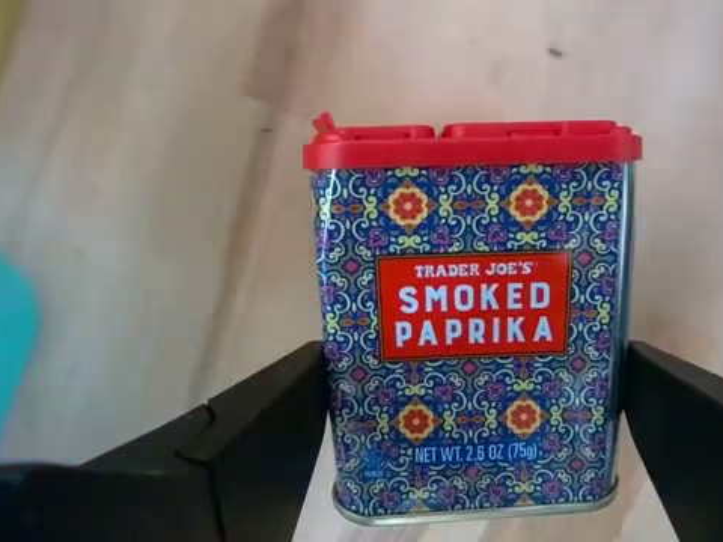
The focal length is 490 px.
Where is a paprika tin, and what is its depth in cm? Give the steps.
Position in the image: (475, 241)
Edge pixels: (323, 319), (625, 327)
Size in pixels = √((625 - 323)² + (327 - 319)²) = 302 px
Physical size ≈ 5.6 cm
Depth = focal length · physical size / size in pixels = 490 · 5.6 / 302 = 9.1 cm
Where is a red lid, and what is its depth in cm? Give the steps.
Position in the image: (571, 142)
Edge pixels: (312, 141), (640, 141)
Size in pixels = 640 - 312 = 328 px
Physical size ≈ 5.7 cm
Depth = focal length · physical size / size in pixels = 490 · 5.7 / 328 = 8.5 cm
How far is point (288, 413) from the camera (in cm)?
8.1
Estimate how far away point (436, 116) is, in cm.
11.5
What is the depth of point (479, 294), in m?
0.088
